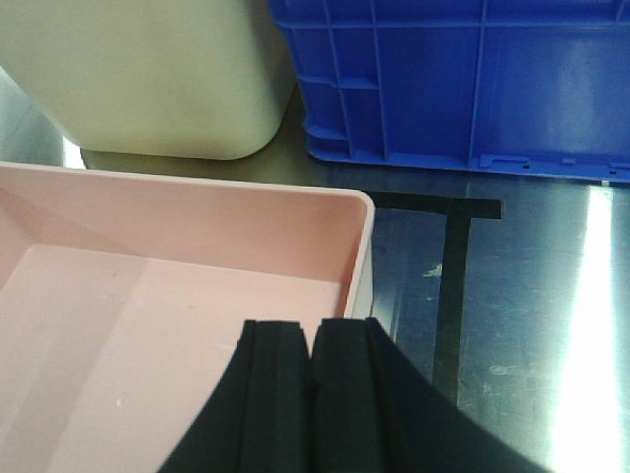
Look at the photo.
measured depth of the spot at pixel [328, 60] ... 370 millimetres
measured depth of the spot at pixel [62, 101] ... 450 millimetres
measured depth of the spot at pixel [465, 20] ... 313 millimetres
measured depth of the spot at pixel [211, 358] ... 369 millimetres
measured depth of the spot at pixel [80, 144] ... 514 millimetres
measured depth of the spot at pixel [61, 151] ... 548 millimetres
the spot at pixel [468, 240] z distance from camera ... 398 millimetres
